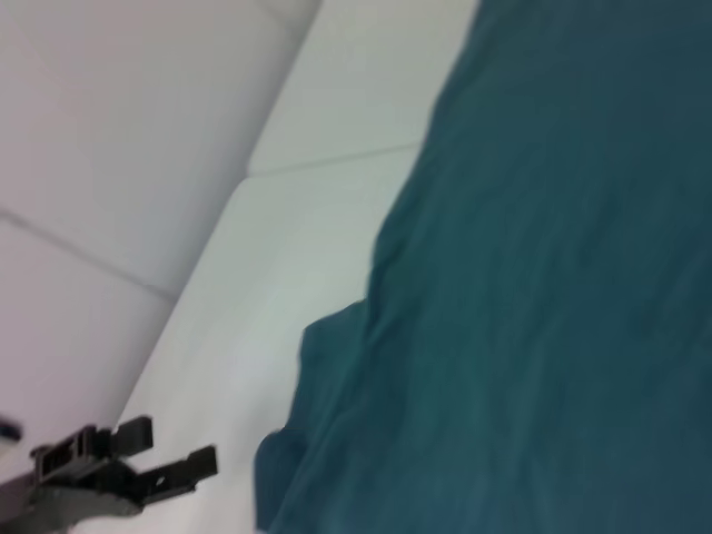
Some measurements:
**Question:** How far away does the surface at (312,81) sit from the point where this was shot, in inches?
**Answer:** About 31.4 inches.

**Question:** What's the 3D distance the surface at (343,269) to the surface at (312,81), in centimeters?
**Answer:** The distance is about 32.3 centimeters.

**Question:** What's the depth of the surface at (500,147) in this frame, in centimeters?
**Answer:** Approximately 48.6 centimeters.

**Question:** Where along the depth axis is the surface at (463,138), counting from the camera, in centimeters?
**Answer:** Roughly 52.0 centimeters.

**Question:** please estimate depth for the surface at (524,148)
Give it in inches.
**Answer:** It's roughly 18.3 inches from the lens.

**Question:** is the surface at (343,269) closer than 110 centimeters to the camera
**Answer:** yep

